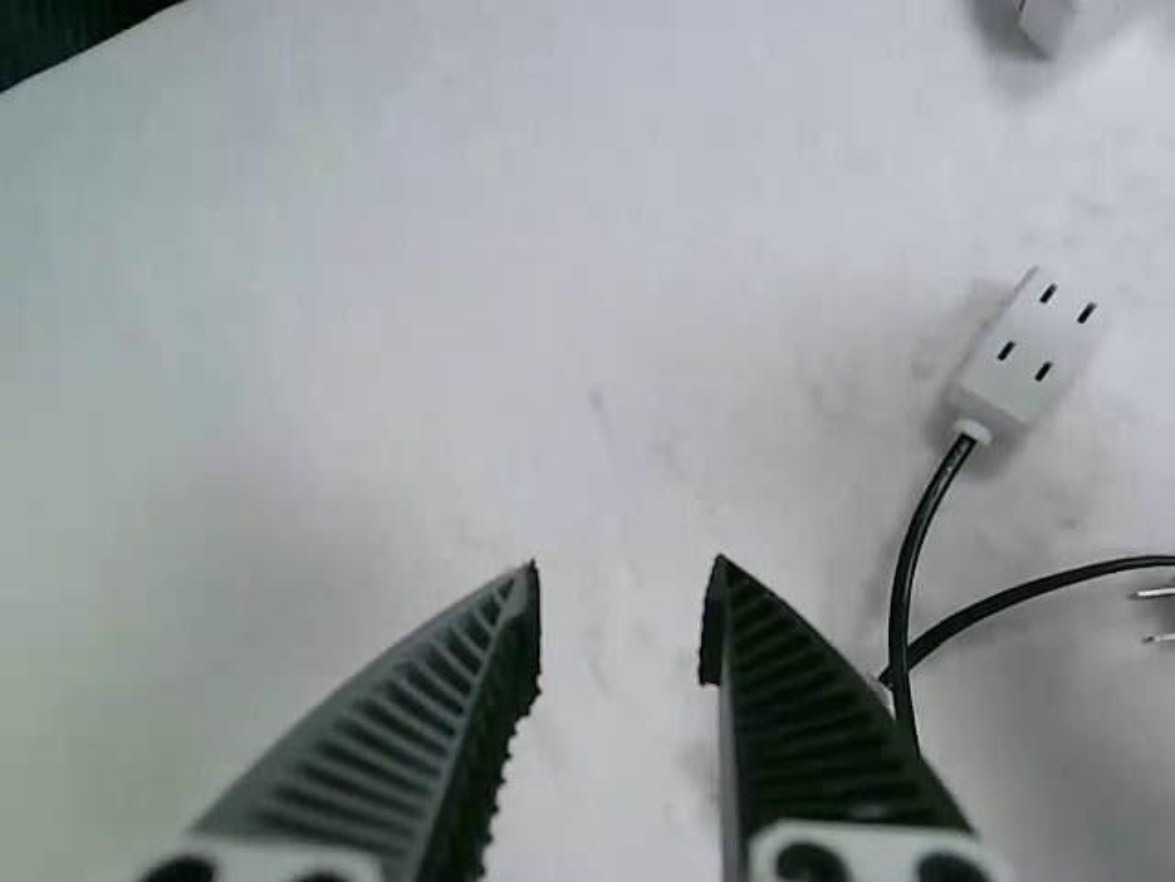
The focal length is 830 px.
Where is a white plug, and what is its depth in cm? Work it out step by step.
Location: (1021, 366)
Opposite edges: (970, 436), (1074, 294)
Apparent size = √((1074 - 970)² + (436 - 294)²) = 176 px
True size ≈ 5.1 cm
Distance = focal length × true size / apparent size = 830 × 5.1 / 176 = 24.1 cm
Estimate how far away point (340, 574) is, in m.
0.287
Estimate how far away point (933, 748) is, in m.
0.242
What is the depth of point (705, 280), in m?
0.270
